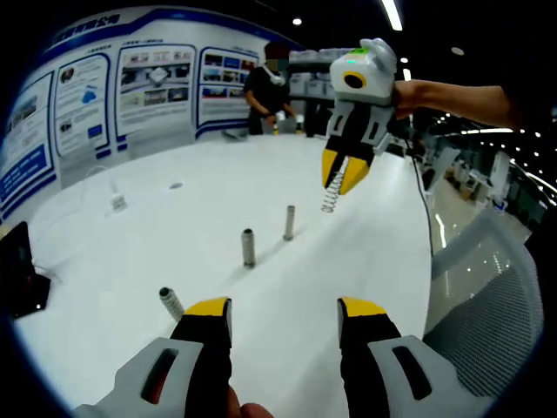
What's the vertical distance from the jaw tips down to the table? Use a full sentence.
To bring its tips level with the table, the hand must descend 7.8cm.
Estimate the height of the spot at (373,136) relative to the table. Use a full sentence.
Measured up from the table, the spot at (373,136) is at 17.8cm.
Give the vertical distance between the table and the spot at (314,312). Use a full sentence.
Measured up from the table, the spot at (314,312) is at 0.0cm.
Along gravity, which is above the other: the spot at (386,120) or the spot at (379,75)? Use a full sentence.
Of the spot at (386,120) and the spot at (379,75), the spot at (379,75) is higher.
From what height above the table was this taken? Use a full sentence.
The lens's height over the table is 18.8cm.
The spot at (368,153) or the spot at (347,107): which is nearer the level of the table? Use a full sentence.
The one that's lower is the spot at (368,153).
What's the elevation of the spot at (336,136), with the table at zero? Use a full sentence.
The spot at (336,136) is 16.7cm above the table.
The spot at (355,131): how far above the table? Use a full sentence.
Measured up from the table, the spot at (355,131) is at 17.8cm.
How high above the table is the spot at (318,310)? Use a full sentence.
Measured up from the table, the spot at (318,310) is at 0.0cm.
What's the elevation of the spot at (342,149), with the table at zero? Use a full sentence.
Measured up from the table, the spot at (342,149) is at 15.3cm.
